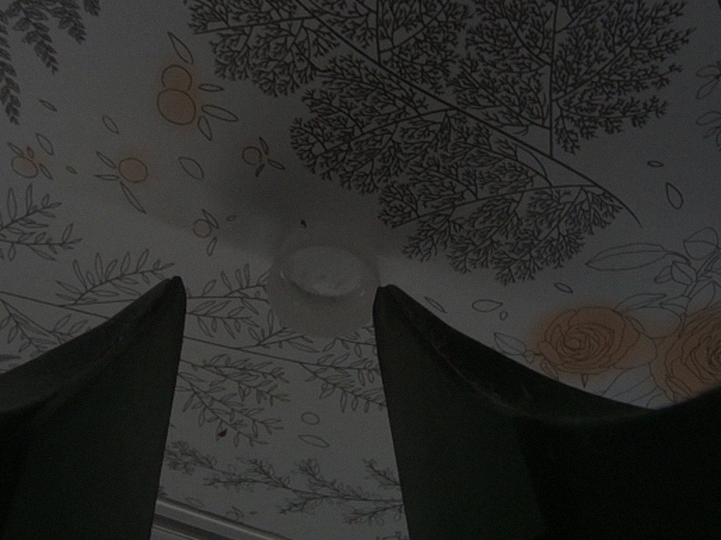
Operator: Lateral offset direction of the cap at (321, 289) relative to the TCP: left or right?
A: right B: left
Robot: A
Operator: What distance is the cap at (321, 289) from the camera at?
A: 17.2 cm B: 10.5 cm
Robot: A
